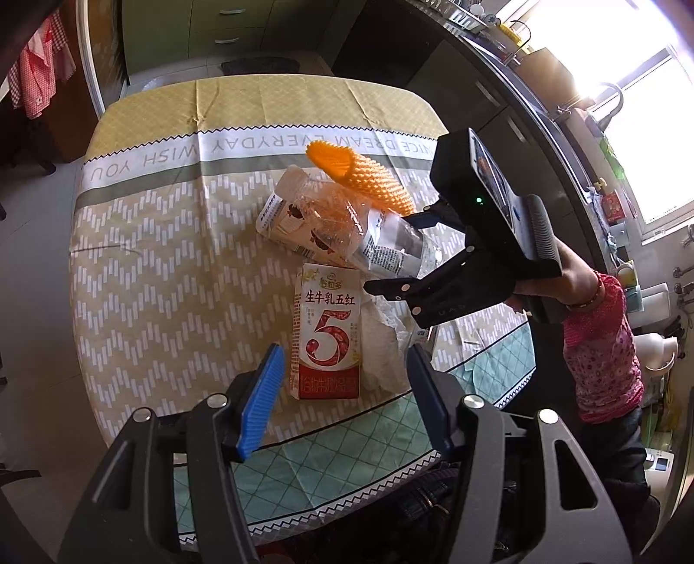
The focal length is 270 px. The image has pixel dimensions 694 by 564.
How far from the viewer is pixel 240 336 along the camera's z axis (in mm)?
217

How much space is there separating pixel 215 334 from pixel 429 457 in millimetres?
264

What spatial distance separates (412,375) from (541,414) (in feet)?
0.20

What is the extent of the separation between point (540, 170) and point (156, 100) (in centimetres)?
96.1

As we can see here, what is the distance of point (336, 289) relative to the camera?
224 millimetres

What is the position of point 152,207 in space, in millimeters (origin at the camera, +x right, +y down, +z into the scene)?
(-192, -77, 210)

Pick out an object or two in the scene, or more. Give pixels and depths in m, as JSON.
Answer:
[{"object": "patterned kitchen tablecloth", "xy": [152, 282], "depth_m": 0.197}, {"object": "red-and-white milk carton", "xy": [328, 334], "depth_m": 0.212}]

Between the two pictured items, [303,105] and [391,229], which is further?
[303,105]

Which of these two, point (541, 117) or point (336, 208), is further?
point (541, 117)

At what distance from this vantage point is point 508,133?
657 millimetres

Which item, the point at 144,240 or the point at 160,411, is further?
the point at 144,240

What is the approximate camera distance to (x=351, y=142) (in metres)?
0.32

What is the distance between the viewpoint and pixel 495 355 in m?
0.33

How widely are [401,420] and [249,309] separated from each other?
19.0 cm

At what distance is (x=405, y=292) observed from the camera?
0.22 m

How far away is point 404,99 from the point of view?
40.5 cm

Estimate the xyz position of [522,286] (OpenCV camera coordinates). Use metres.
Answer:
(0.155, 0.002, 0.195)

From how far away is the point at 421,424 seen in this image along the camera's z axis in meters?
0.26
